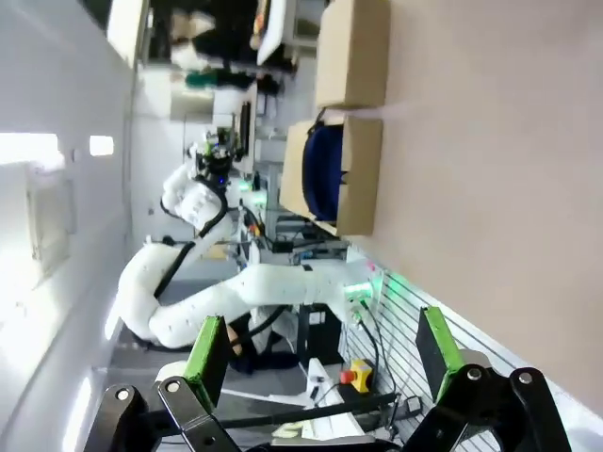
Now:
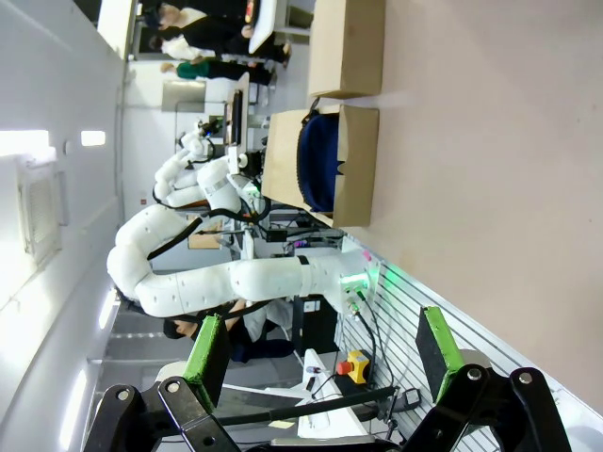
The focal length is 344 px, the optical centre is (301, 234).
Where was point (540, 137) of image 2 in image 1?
[535, 144]
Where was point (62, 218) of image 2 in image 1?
[70, 226]
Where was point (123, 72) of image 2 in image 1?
[132, 81]
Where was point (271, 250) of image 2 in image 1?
[277, 261]
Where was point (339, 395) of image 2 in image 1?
[342, 402]
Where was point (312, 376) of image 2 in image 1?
[316, 385]
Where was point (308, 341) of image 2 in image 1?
[313, 352]
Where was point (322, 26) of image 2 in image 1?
[327, 39]
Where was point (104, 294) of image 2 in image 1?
[110, 303]
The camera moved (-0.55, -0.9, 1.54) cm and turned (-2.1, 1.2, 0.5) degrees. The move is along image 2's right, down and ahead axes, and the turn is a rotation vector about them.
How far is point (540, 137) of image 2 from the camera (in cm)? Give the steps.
Match in image 1: (535, 144)
Lens distortion: too large to triangulate
Estimated depth ≈ 31.3 cm
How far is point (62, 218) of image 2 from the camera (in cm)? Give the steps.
Match in image 1: (70, 226)
Lens distortion: too large to triangulate
Estimated depth ≈ 268.8 cm
